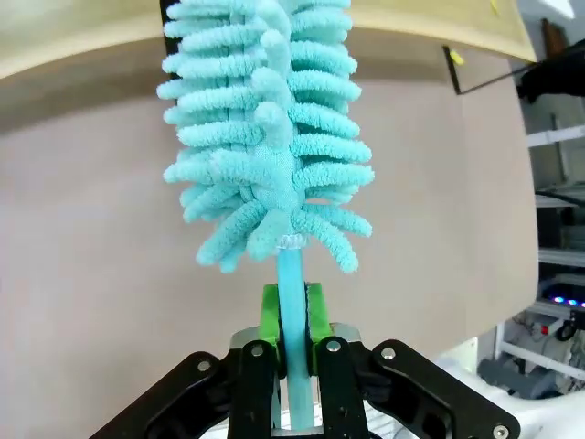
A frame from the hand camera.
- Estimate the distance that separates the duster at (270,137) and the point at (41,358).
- Estimated: 42.1 cm.
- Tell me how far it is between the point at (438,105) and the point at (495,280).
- My estimate is 30.4 cm.
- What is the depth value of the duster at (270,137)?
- Close to 9.1 cm.
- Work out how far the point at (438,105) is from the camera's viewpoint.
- Somewhere near 44.0 cm.
